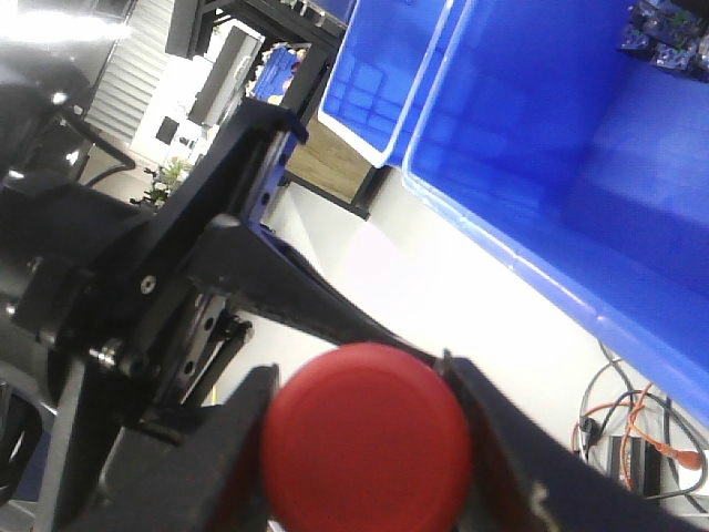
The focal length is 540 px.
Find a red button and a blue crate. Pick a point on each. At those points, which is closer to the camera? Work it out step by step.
Red button: at (368, 443), depth: about 8.7 cm
Blue crate: at (562, 150), depth: about 49.0 cm
Depths: 8.7 < 49.0
Closer to the camera: red button
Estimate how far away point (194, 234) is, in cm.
17.5
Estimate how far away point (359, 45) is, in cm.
83.9
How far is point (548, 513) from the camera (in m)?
0.06
